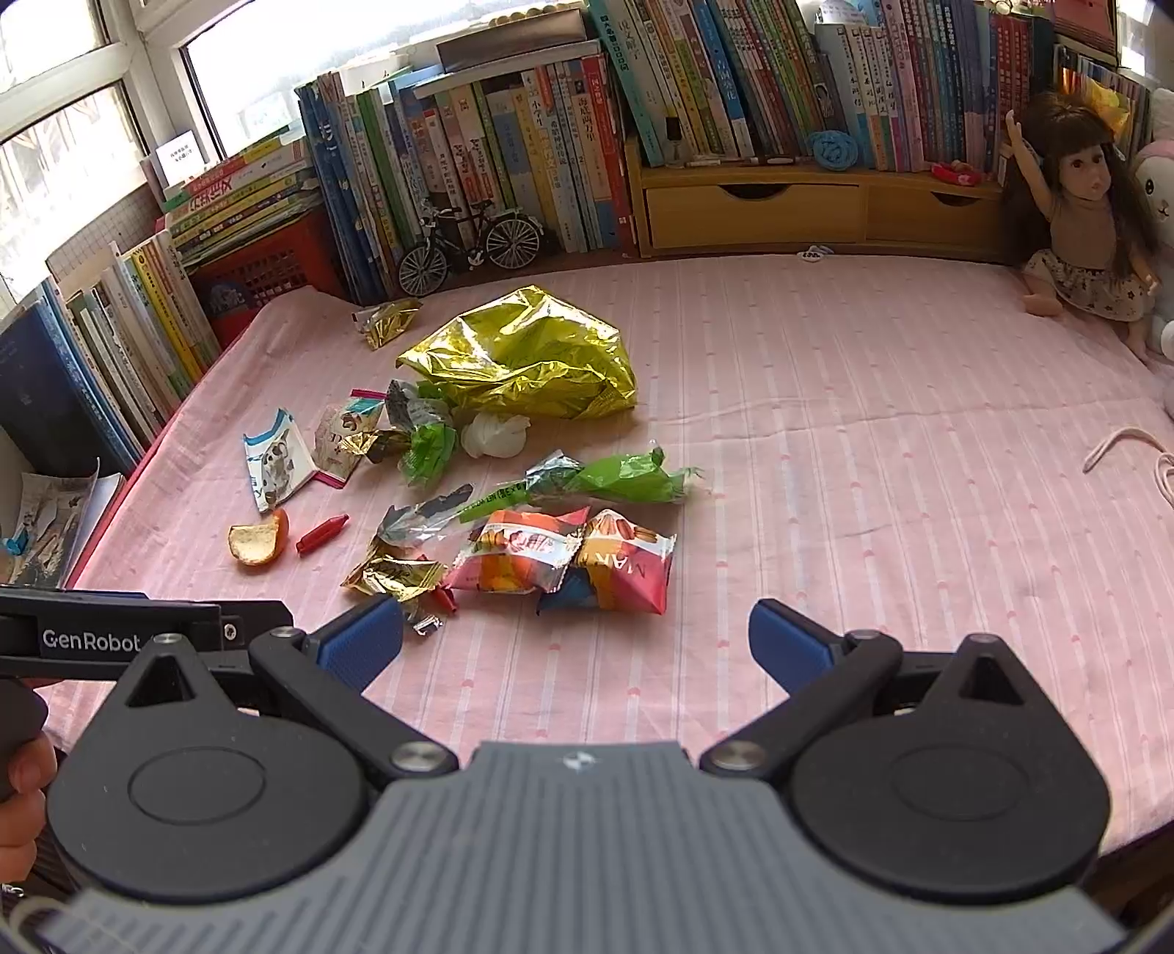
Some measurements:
If the two objects were actually the same size, which would look bigger in the image, the blue-white carton scrap at (273, 461) or the orange snack packet at (521, 561)? -> the orange snack packet
Seen by the camera, which item is not farther left, the blue-white carton scrap at (273, 461) or the orange snack packet at (521, 561)? -> the orange snack packet
If this photo were rotated a quarter turn clockwise, which part would the red cap at (321, 533) end up in, top or bottom? -> top
Imagine showing someone this image flipped left-to-right; which object would they see farther right, the orange snack packet at (521, 561) or the orange peel at (257, 543)? -> the orange peel
